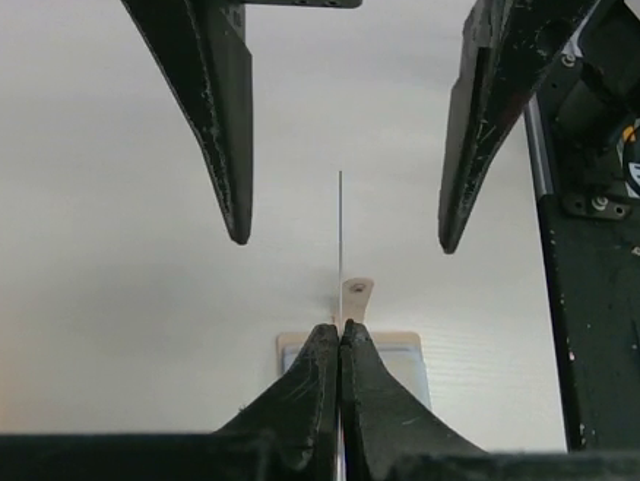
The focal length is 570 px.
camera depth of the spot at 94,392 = 36cm.
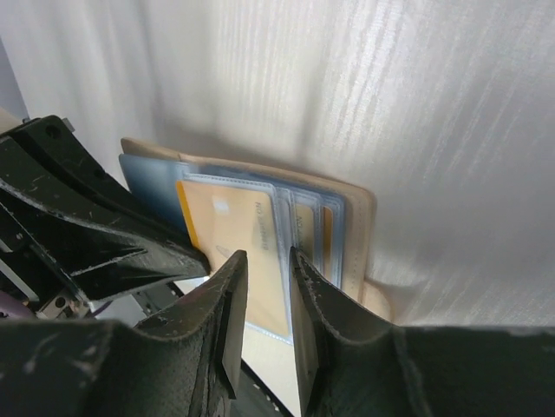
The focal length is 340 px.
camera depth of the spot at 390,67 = 10cm.
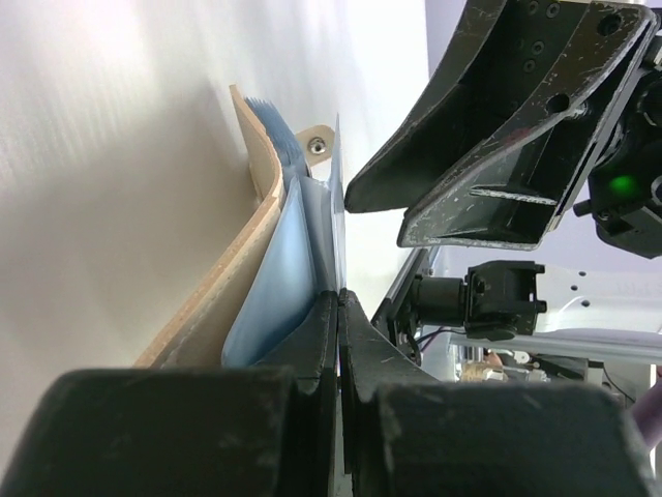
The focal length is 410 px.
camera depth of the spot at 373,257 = 40cm.
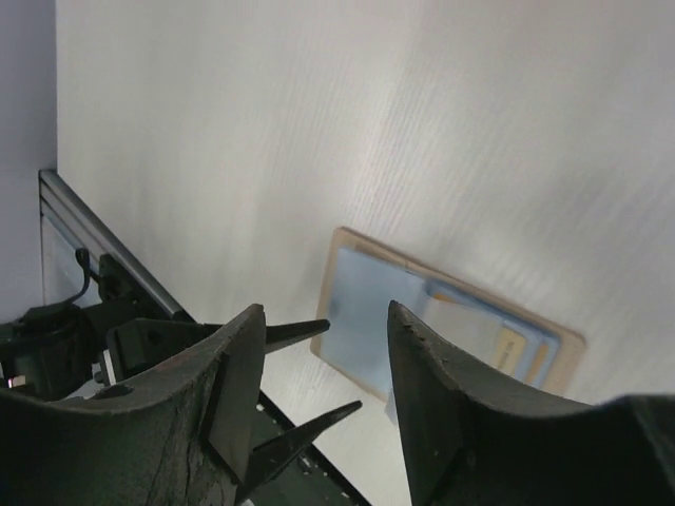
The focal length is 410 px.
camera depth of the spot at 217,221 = 36cm.
